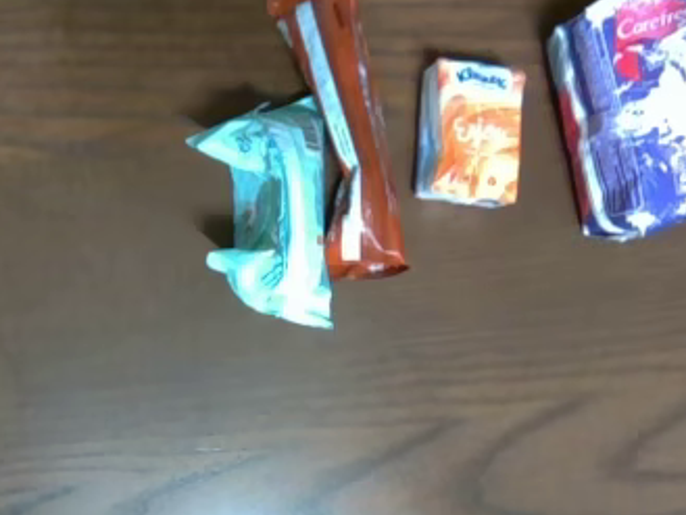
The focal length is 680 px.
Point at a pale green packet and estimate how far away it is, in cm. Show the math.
Location: (267, 142)
Endpoints: (255, 111), (263, 311)
Apparent size = sqrt((263 - 255)^2 + (311 - 111)^2) = 200 px
True size: about 10.0 cm
Depth = focal length * true size / apparent size = 680 * 10.0 / 200 = 34.0 cm
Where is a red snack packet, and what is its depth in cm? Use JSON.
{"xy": [313, 7], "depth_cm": 36.4}
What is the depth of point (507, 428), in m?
0.397
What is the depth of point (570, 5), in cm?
39.8
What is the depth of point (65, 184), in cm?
37.1
